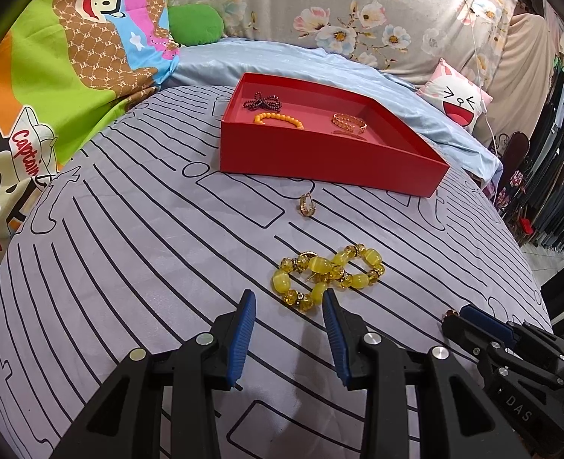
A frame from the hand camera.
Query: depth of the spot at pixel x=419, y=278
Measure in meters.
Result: about 0.160 m
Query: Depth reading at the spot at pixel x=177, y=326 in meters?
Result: about 0.108 m
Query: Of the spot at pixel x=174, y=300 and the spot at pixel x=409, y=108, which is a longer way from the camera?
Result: the spot at pixel x=409, y=108
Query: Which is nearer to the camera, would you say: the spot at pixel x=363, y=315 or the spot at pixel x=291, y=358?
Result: the spot at pixel x=291, y=358
